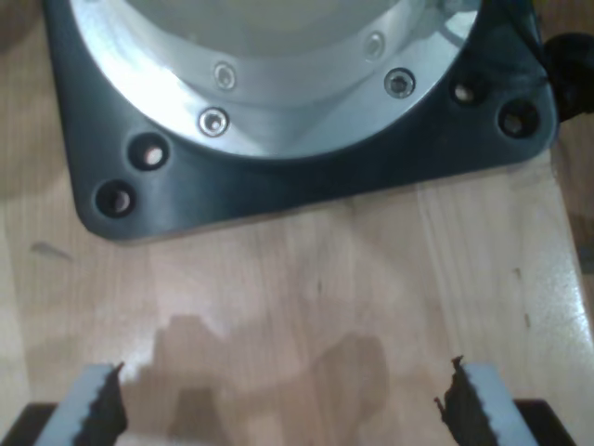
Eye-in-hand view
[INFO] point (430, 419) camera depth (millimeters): 168
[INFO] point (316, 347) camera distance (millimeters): 170
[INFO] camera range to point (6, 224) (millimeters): 176
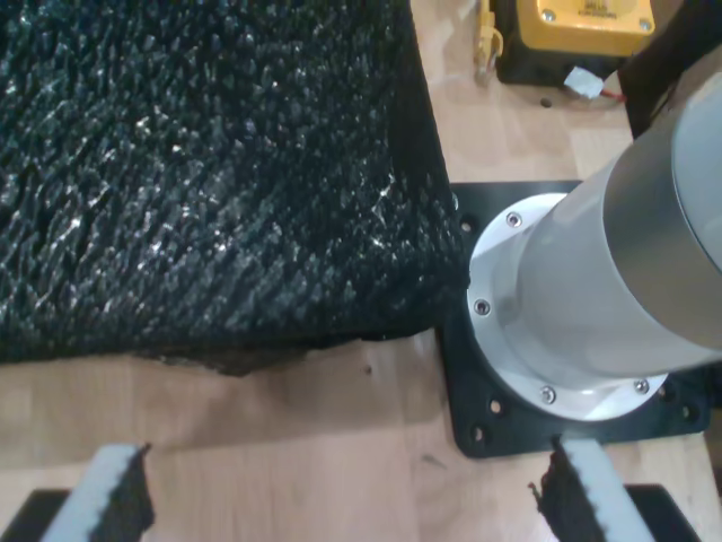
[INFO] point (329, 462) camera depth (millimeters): 326
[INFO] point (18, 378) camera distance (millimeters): 306
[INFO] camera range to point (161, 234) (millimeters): 238
